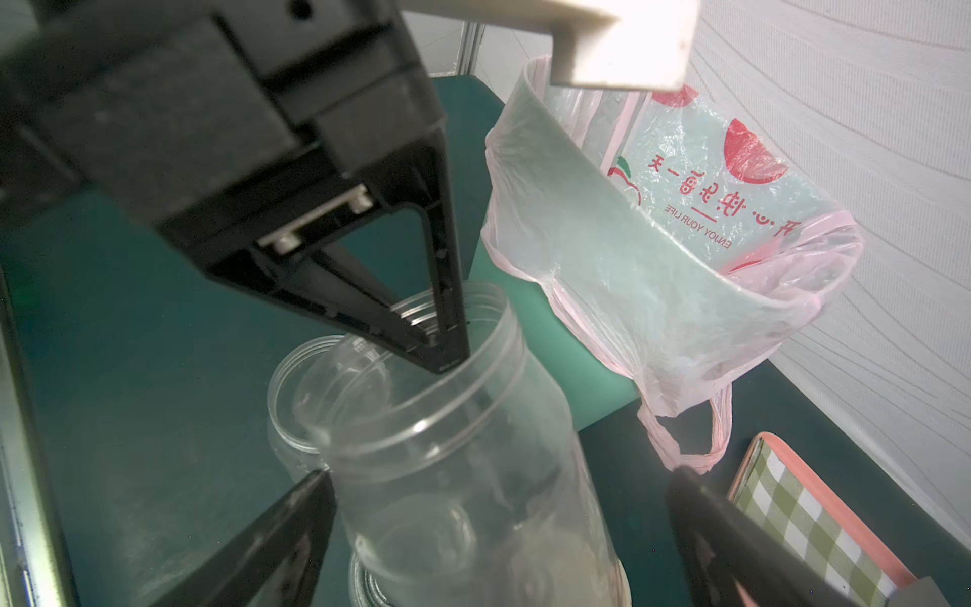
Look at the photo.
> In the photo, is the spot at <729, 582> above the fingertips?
no
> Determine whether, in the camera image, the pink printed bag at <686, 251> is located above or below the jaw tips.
above
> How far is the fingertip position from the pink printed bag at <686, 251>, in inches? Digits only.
4.6
